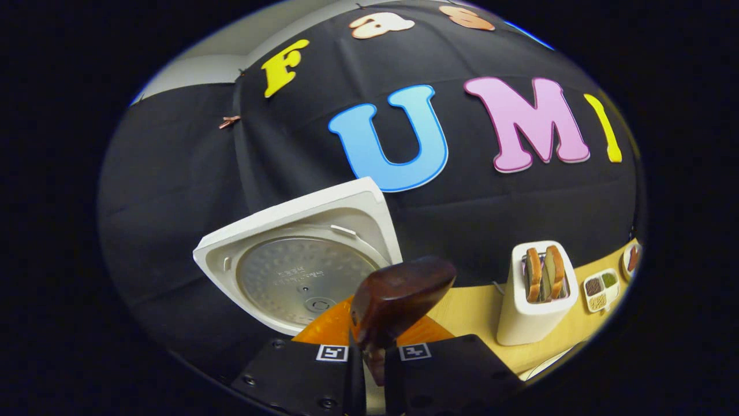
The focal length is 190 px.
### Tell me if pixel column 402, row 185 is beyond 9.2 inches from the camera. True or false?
True

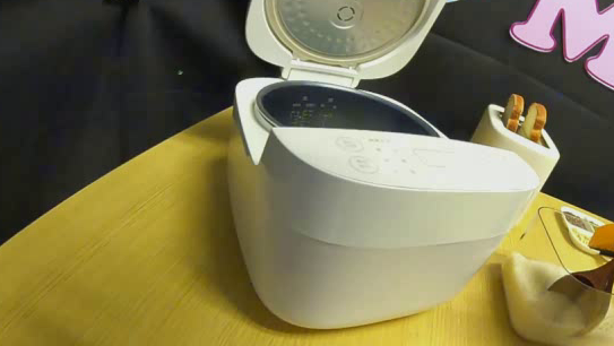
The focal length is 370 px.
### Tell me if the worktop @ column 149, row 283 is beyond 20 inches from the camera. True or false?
False

